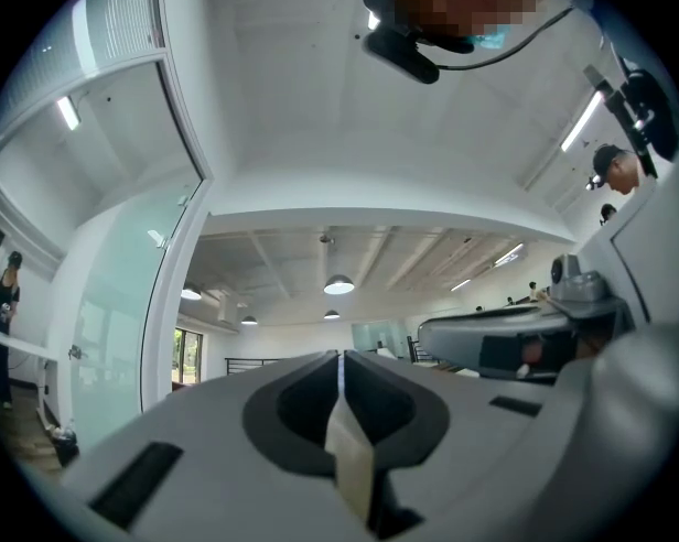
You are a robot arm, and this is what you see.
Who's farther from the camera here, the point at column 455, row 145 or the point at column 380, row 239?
point at column 380, row 239
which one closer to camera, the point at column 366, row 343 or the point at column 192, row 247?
point at column 192, row 247
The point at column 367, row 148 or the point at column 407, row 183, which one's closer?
point at column 407, row 183
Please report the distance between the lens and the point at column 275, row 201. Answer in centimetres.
117
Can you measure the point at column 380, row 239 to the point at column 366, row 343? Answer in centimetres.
407
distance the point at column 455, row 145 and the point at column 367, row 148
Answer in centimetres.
165
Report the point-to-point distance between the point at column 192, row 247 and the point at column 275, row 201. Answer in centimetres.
67
